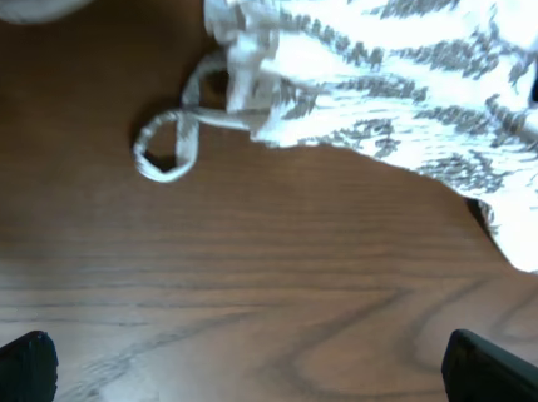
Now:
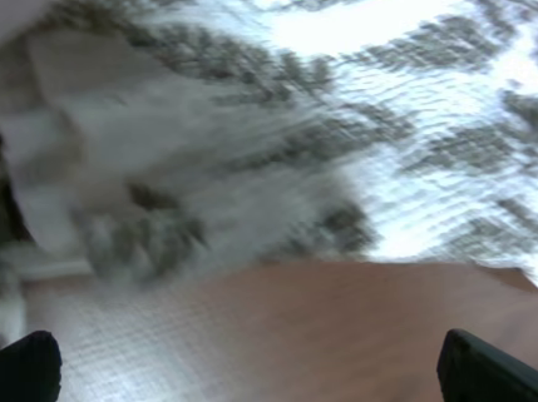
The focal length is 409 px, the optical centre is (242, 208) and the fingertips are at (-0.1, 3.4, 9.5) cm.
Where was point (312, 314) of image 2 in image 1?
[343, 218]
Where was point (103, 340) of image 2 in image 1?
[231, 183]
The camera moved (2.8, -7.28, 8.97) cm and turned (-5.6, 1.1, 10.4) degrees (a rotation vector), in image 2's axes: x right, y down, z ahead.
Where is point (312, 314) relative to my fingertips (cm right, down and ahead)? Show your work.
Same point in image 1: (343, 218)
Lens distortion: small
Corrected for the turn = (343, 218) rotated by (5.6, -1.1, -10.4) degrees = (332, 161)
Disparity in y = 161 − 314 = -153 px
Pixels from centre = 161 − 208 = -47 px
Depth = (focal length × move down − pixels from centre × move ahead) / disparity = (409 × (-7.28) − (-47) × 8.97) / (-153) = (-2977.52 − (-421.59)) / (-153) = -2555.93 / (-153) = 16.7 cm
Right of the camera = (x − centre x) × depth / focal length = (312 − 242) × 16.7 / 409 = 2.9 cm
Down from the camera = (y − centre y) × depth / focal length = (314 − 208) × 16.7 / 409 = 4.3 cm
From the fingertips = (right, down, depth) − fingertips = (2.9, 4.3, 16.7) − (-0.1, 3.4, 9.5) = (3.0, 0.9, 7.2) cm
Would the fingertips close on that exact spot? no
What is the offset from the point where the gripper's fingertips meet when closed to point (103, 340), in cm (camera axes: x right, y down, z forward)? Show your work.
Same point in image 1: (231, 183)
Lens distortion: small
Corrected for the turn = (231, 183) rotated by (5.6, -1.1, -10.4) degrees = (215, 146)
Disparity in y = 146 − 340 = -194 px
Pixels from centre = 146 − 208 = -62 px
Depth = (focal length × move down − pixels from centre × move ahead) / disparity = (409 × (-7.28) − (-62) × 8.97) / (-194) = (-2977.52 − (-556.14)) / (-194) = -2421.38 / (-194) = 12.5 cm
Right of the camera = (x − centre x) × depth / focal length = (103 − 242) × 12.5 / 409 = -4.2 cm
Down from the camera = (y − centre y) × depth / focal length = (340 − 208) × 12.5 / 409 = 4.0 cm
From the fingertips = (right, down, depth) − fingertips = (-4.2, 4.0, 12.5) − (-0.1, 3.4, 9.5) = (-4.1, 0.6, 3.0) cm
Would the fingertips close on that exact spot? no
